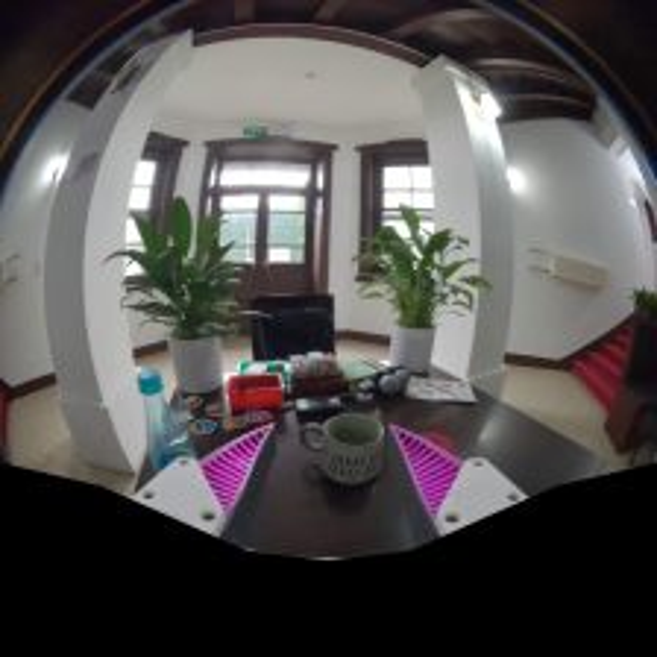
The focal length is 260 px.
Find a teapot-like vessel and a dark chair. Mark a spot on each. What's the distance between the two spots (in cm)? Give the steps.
Teapot-like vessel: at (315, 373), depth ≈ 72.1 cm
Dark chair: at (291, 324), depth ≈ 117.8 cm
Gap in the image plane ≈ 20.0 cm
Depth gap = 117.8 − 72.1 = 45.7 cm
Total distance = √(gap in the image plane² + depth gap²) = √(20.0² + 45.7²) = 49.9 cm
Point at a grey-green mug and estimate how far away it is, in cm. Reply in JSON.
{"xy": [350, 447], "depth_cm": 33.9}
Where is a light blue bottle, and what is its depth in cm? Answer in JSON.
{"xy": [153, 417], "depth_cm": 22.1}
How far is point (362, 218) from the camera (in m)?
3.48
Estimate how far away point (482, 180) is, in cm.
112.2
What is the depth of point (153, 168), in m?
2.43
